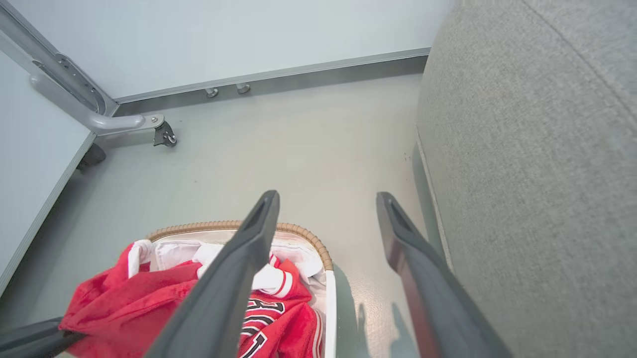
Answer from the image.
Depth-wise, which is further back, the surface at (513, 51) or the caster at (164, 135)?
The caster at (164, 135).

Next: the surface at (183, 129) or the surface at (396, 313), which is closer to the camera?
The surface at (396, 313).

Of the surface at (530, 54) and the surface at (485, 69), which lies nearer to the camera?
The surface at (530, 54).

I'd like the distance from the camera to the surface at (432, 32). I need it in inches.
Approx. 22.0 inches.

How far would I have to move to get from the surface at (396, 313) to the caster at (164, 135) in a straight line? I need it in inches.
Approx. 26.6 inches.

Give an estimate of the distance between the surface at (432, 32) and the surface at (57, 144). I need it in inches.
Approx. 36.9 inches.

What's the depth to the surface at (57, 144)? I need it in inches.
Approx. 22.5 inches.

